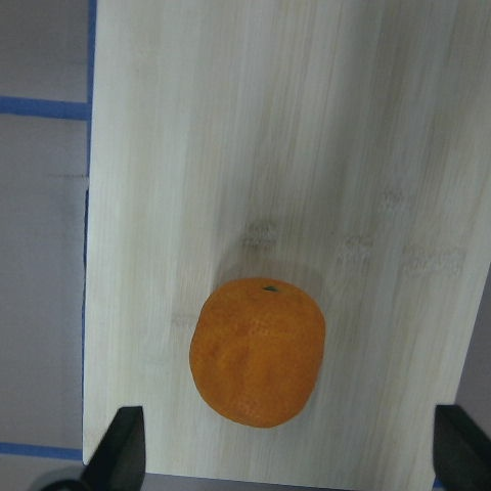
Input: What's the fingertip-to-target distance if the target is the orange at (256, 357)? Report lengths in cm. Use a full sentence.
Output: The distance separating the orange at (256, 357) from the fingertips is 6.9cm.
